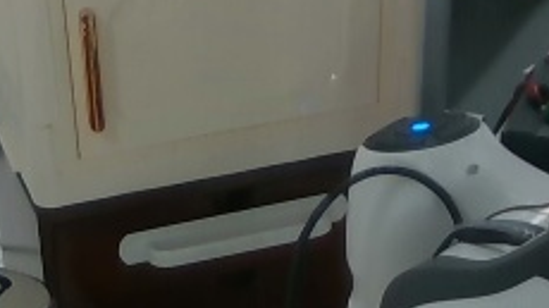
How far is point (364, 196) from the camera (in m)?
0.872
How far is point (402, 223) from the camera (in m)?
0.860
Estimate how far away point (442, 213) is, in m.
0.853
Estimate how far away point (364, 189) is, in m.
0.871
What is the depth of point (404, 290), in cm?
78.9
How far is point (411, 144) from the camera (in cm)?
84.6
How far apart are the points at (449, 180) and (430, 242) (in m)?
0.040
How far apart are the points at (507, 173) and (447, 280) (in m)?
0.109
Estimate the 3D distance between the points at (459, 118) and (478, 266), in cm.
13.5
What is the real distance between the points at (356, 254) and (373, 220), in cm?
3.1
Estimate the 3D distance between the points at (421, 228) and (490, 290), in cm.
11.8
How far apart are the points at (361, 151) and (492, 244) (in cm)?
11.4
